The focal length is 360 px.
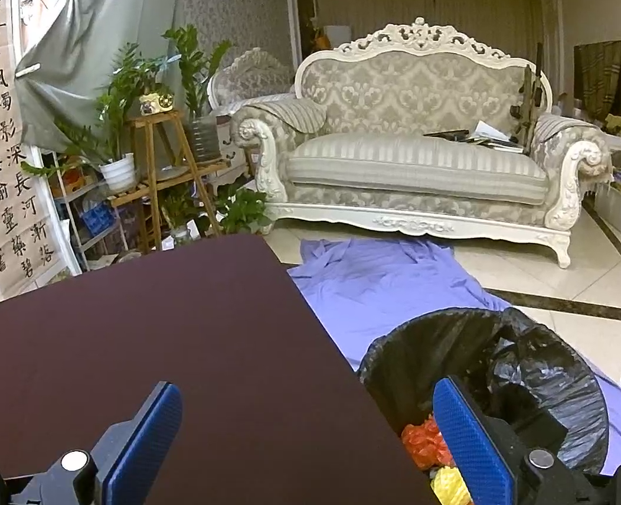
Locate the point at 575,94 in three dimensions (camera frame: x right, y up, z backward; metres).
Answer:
(2.835, 1.800, -2.881)

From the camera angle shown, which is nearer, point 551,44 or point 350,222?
point 350,222

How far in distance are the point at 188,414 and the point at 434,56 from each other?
2325mm

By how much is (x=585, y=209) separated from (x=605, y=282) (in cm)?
111.0

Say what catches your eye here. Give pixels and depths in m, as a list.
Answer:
- bin [425,348]: 0.411 m

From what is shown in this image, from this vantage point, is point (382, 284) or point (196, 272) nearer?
point (196, 272)

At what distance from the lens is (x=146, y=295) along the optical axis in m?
0.375

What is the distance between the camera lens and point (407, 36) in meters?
1.997

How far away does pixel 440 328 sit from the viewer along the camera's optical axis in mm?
411

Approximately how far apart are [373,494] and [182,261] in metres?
0.359

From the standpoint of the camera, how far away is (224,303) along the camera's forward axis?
0.348 m

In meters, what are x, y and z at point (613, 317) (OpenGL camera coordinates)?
(1.278, -0.229, -1.116)

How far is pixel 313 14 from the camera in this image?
4786 millimetres

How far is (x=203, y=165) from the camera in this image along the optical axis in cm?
149.9

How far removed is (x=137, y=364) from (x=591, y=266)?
2003 millimetres

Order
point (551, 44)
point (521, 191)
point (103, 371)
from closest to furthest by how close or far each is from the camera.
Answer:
point (103, 371), point (521, 191), point (551, 44)

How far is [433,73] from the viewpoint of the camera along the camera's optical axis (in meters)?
1.912

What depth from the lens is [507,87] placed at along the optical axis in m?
1.765
